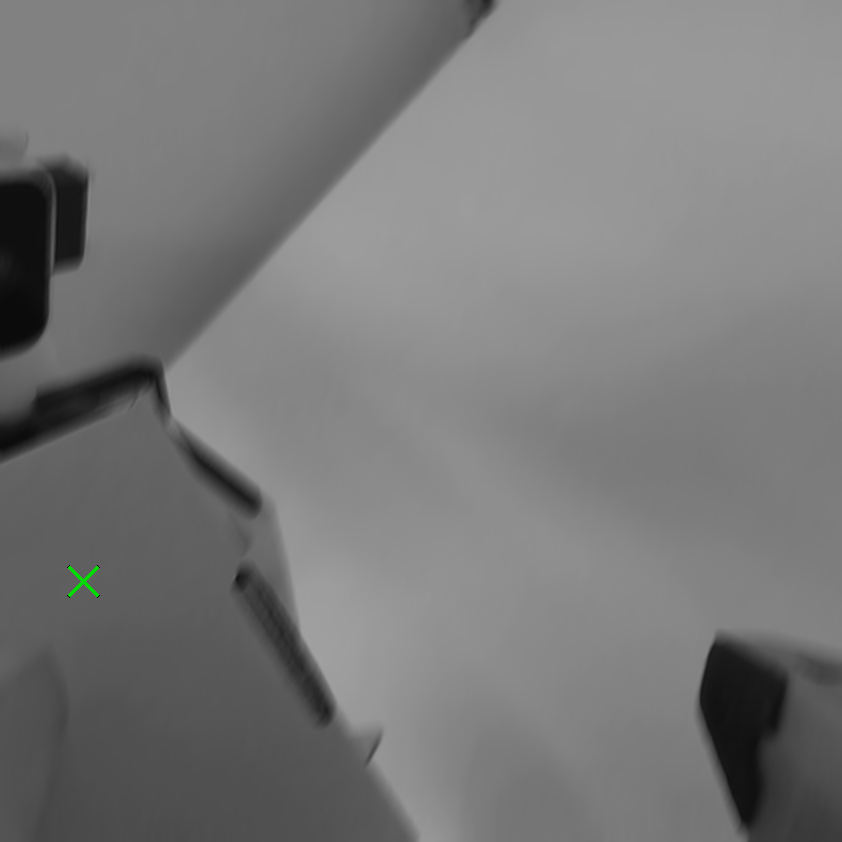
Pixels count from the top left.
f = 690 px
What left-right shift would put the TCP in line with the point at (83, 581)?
left 44 millimeters
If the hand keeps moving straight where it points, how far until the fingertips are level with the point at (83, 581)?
10 millimeters
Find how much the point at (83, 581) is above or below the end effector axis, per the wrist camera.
up 9 millimeters
